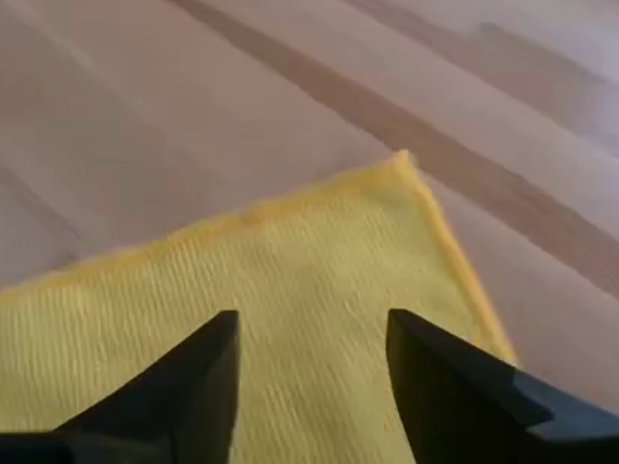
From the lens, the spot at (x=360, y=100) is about 7.1 in away.
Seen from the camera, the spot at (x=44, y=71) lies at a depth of 7.3 in.
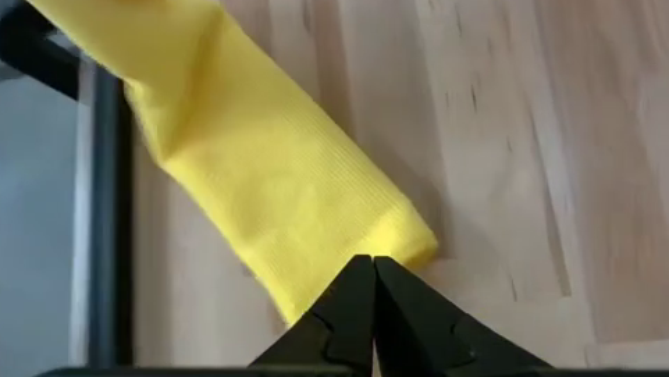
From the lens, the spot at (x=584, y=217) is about 7.9 in away.
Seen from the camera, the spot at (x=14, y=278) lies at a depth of 53.1 in.
